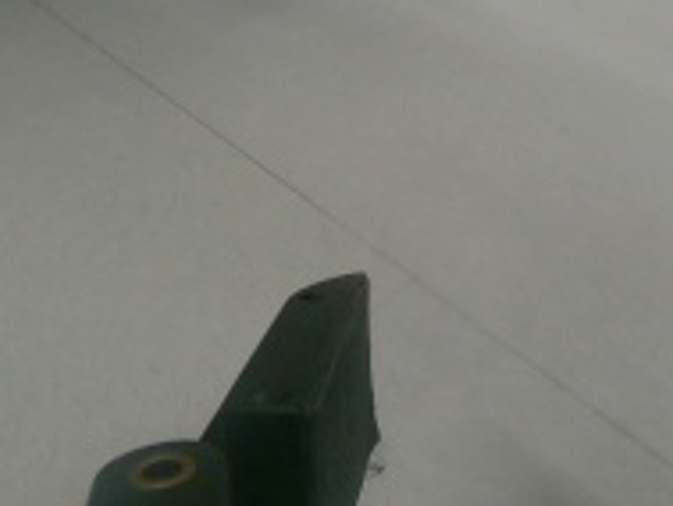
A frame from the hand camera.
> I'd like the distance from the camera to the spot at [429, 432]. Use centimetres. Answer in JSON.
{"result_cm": 14.6}
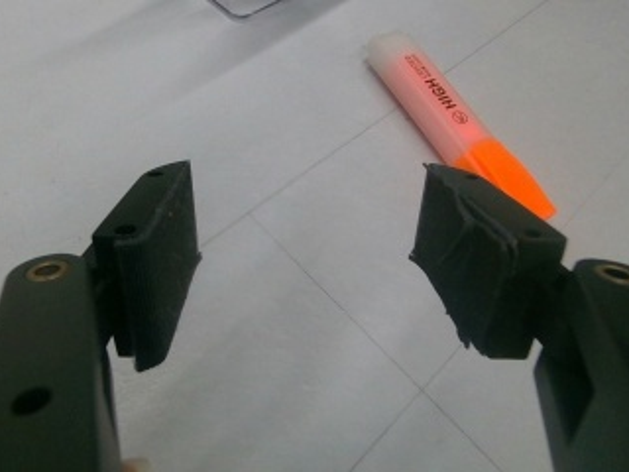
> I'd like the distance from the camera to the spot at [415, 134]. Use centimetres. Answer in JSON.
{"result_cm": 20.8}
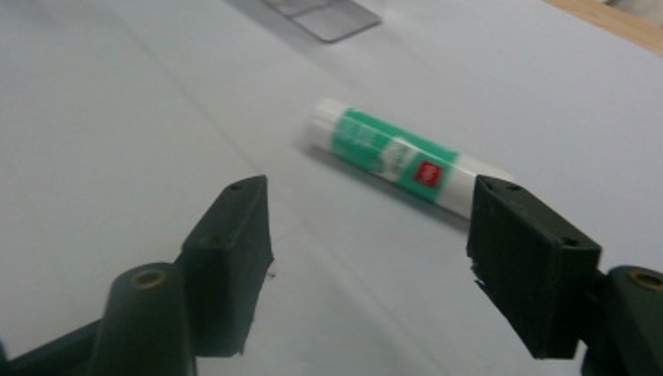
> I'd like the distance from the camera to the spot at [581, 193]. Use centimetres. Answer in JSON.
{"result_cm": 20.0}
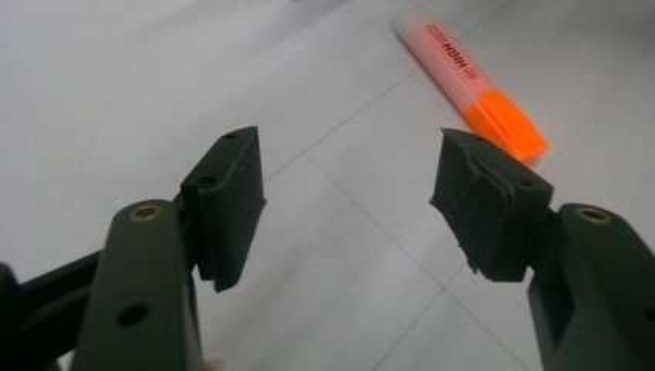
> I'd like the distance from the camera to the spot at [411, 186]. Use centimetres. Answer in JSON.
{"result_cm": 16.8}
